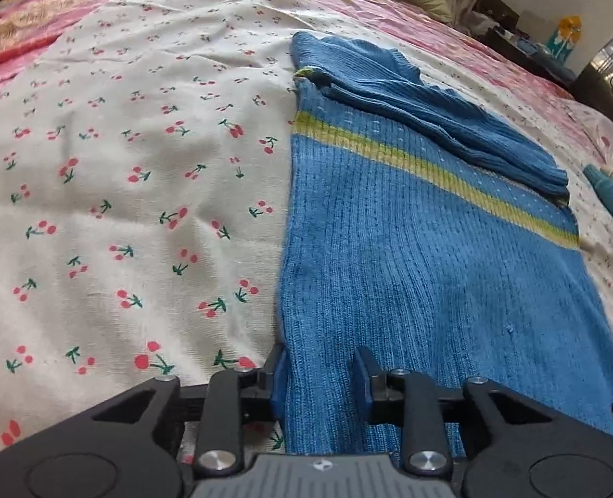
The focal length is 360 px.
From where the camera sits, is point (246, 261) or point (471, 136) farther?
point (471, 136)

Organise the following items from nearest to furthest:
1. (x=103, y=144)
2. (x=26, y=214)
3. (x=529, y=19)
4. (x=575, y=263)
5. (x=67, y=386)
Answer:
(x=67, y=386) < (x=26, y=214) < (x=103, y=144) < (x=575, y=263) < (x=529, y=19)

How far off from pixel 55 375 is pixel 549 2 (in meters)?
2.678

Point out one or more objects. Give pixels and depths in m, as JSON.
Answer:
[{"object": "cherry-print sheet", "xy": [103, 187], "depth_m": 0.179}]

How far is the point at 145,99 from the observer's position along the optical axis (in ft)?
0.763

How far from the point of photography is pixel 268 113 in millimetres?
250

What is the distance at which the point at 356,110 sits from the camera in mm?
282

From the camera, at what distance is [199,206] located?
0.180 m

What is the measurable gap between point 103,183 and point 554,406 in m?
0.309

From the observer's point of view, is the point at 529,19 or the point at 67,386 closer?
the point at 67,386

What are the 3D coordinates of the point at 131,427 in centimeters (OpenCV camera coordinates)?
(-3.9, 3.8, 6.5)

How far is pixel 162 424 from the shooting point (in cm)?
7.1

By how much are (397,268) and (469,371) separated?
0.233 feet

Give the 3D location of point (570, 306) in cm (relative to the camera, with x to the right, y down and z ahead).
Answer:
(23.1, 4.7, 25.0)

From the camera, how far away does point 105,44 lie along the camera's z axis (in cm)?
28.7

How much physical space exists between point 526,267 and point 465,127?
15.2 cm

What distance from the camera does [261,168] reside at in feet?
0.722

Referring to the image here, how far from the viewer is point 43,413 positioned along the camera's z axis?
10.3 centimetres
